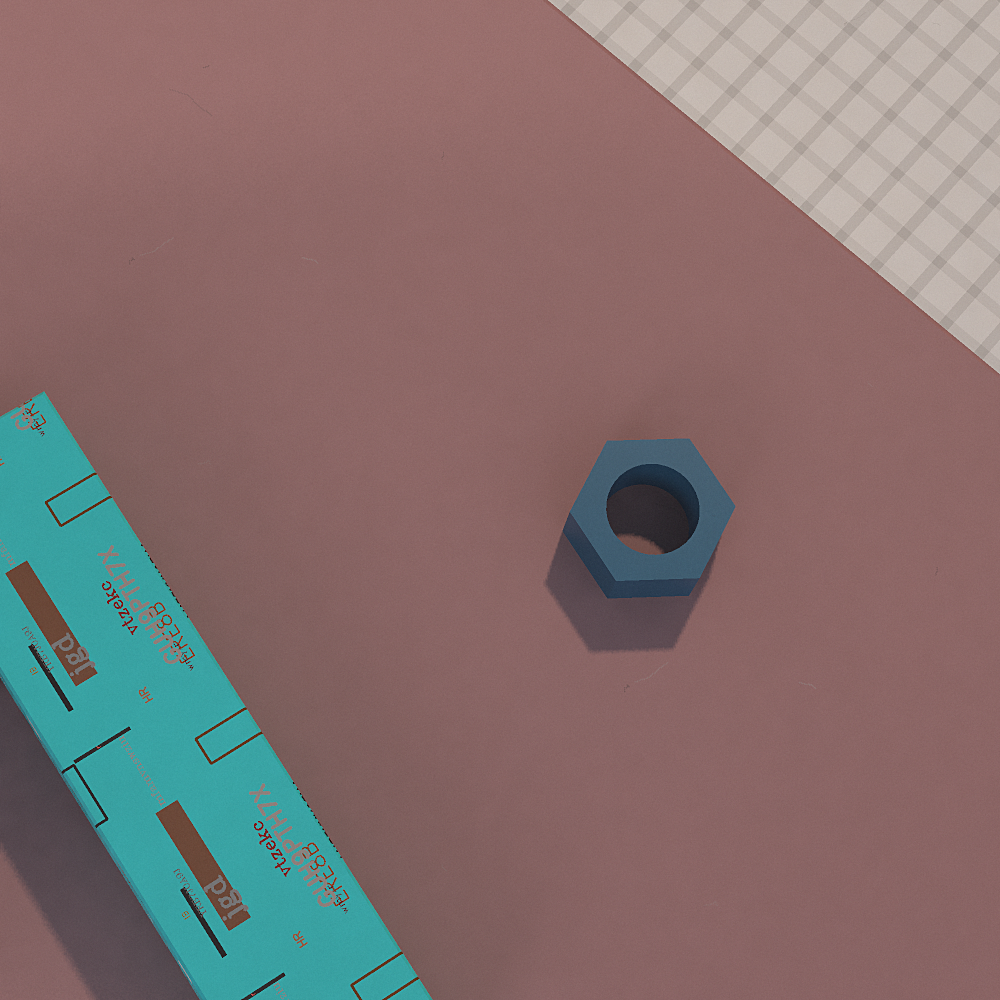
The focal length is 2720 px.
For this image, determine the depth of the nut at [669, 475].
729 millimetres.
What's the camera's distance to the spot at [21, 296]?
744 millimetres.
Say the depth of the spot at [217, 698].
684 millimetres.
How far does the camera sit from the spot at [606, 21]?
1818 millimetres.
